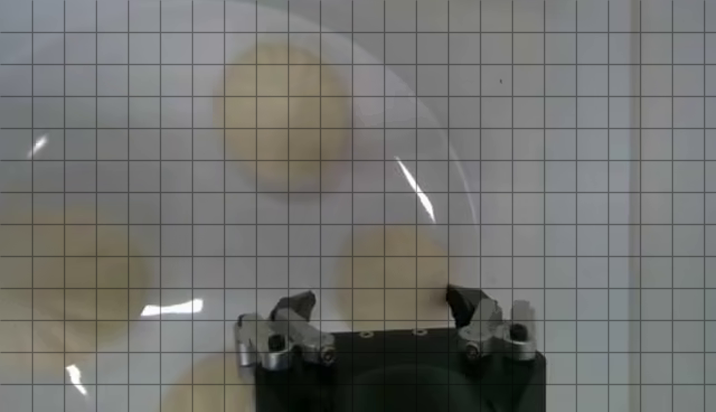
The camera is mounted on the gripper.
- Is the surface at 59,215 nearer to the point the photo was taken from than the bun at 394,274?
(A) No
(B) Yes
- (B) Yes
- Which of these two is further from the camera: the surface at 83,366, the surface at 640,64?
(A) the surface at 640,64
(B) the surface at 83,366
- (A) the surface at 640,64
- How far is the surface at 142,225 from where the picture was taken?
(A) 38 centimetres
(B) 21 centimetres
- (B) 21 centimetres
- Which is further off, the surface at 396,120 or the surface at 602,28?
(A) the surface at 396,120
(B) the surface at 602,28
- (B) the surface at 602,28
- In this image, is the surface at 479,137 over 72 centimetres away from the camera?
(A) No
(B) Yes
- (A) No
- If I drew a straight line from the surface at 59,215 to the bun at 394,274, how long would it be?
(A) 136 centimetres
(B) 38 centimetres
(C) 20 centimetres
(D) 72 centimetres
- (C) 20 centimetres
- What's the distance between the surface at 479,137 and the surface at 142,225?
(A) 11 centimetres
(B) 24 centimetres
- (B) 24 centimetres
